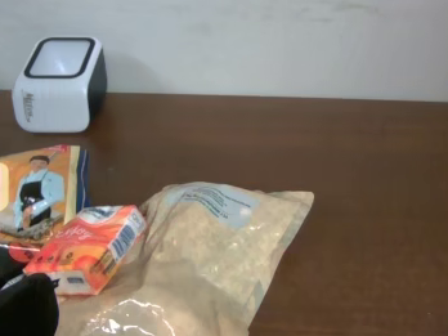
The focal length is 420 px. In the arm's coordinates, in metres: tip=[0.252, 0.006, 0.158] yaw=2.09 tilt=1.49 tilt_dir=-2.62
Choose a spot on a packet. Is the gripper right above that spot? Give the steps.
Packet: pixel (81, 256)
Where the gripper would land: below the picture
Offset right in the picture ≈ -0.115 m
Offset up in the picture ≈ 0.136 m
Picture right, in the arm's axes = (cos(yaw), sin(yaw)) = (cos(2.09), sin(2.09)) = (-0.496, 0.868)
Picture up, in the arm's axes = (-sin(yaw), cos(yaw)) = (-0.868, -0.496)
Move = offset right × picture right + offset up × picture up = -0.115 × (-0.496, 0.868) + 0.136 × (-0.868, -0.496) = (-0.061, -0.167) m
Target = tip + move = (0.252, 0.006) + (-0.061, -0.167) = (0.191, -0.161) m
Distance to move = √((-0.061)² + (-0.167)²) = 0.178 m
Lined up (within 0.02 m)? 0.178 ≥ 0.02, so no
